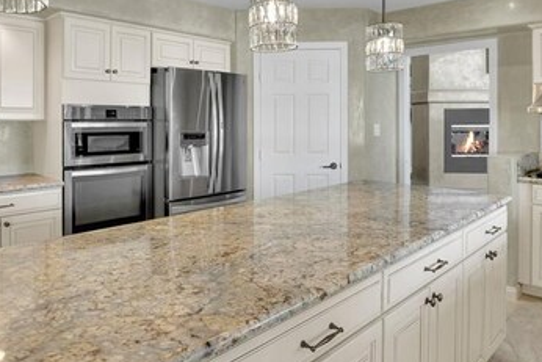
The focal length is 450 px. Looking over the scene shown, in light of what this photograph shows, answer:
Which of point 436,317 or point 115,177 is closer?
point 436,317

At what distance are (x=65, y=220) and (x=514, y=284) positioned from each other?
351 cm

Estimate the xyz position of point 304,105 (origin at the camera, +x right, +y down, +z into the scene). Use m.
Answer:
(0.30, -0.74, 4.38)

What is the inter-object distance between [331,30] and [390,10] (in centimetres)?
62

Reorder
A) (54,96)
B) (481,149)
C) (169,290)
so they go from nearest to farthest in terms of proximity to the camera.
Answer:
(169,290)
(54,96)
(481,149)

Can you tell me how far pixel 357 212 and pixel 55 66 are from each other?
239 centimetres

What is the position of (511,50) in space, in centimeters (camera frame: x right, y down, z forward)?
(204, -115, 411)

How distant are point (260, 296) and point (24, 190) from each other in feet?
7.87

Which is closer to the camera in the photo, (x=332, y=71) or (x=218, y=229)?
(x=218, y=229)

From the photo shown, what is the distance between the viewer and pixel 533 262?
385 cm

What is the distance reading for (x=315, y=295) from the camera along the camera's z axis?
119 cm

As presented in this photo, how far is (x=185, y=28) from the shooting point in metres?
3.83

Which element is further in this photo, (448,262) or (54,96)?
(54,96)

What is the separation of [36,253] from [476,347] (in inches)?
82.7

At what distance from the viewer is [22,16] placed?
9.67ft

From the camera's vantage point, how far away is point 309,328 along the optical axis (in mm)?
1238

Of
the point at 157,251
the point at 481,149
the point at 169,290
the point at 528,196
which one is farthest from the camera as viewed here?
the point at 481,149

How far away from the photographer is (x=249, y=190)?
4.49 m

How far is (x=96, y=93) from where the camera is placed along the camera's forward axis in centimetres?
323

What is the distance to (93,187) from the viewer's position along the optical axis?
3.24 meters

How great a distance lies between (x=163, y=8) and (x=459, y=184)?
4.60 meters

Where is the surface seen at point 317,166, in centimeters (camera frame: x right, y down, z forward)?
(42, -15, 443)

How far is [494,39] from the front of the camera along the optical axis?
13.7 feet
